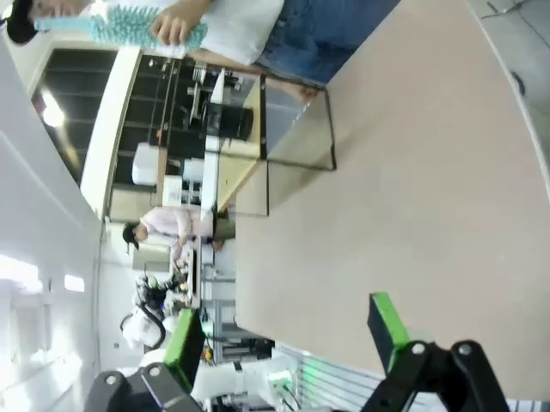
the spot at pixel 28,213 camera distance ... 232.9 cm
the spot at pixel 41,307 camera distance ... 260.4 cm
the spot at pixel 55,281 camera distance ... 310.1 cm
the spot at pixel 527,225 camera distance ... 24.3 cm
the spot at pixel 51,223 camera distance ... 298.3 cm
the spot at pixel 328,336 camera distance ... 58.6 cm
